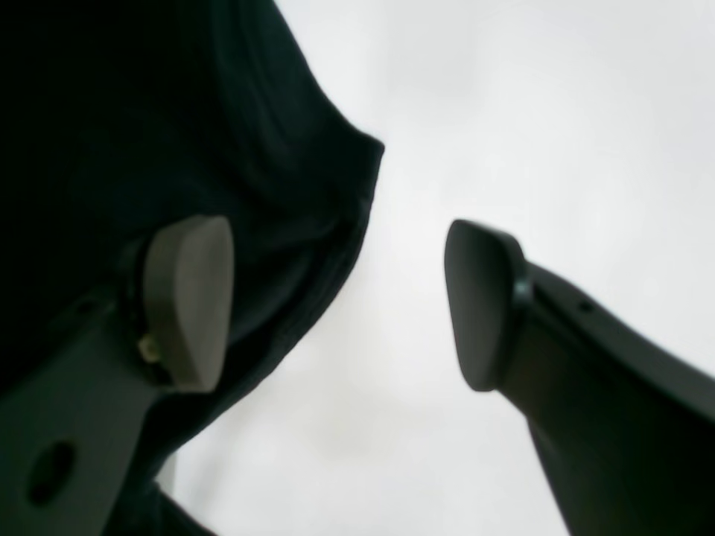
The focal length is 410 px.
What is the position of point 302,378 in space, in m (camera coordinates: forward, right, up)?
(0.166, -0.023, -0.045)

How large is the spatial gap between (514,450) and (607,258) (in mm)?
89

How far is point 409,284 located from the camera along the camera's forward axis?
0.169m

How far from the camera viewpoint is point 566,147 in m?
0.171

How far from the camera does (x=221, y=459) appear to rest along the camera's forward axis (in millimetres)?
166

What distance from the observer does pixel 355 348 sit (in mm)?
168

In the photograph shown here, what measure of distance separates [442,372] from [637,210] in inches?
4.12

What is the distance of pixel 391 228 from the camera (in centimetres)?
16.7

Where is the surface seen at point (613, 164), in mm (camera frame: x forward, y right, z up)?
(172, 104, 42)

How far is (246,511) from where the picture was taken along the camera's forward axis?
168 mm

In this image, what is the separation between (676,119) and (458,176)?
0.301 feet

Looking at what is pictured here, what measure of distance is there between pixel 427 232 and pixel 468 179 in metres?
0.027

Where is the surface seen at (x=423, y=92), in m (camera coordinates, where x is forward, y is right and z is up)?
(0.165, 0.026, 0.070)

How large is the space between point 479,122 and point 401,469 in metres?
0.146

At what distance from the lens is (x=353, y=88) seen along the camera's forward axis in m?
0.162

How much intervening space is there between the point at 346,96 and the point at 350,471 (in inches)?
6.02

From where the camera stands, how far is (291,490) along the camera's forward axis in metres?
0.169

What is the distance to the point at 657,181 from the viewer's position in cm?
17.3
